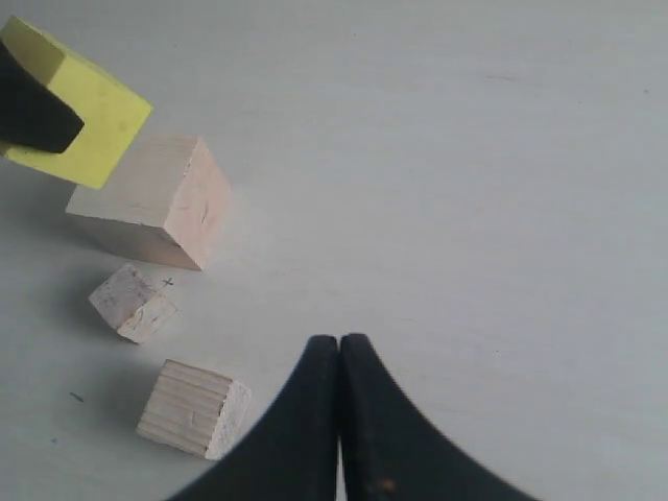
Operator: Looking through the gripper camera, what's the vertical distance between the gripper's aim line and the small block at pixel (195,409)?
Options: up 15cm | down 15cm
Robot: down 15cm
Operator: Still short of the smallest cube at pixel (133,307) after the jaws advance 12cm straight ahead?
Options: Yes | No
Robot: Yes
Operator: left or right of the jaws: the big pale block at pixel (159,209)
Options: left | right
Robot: left
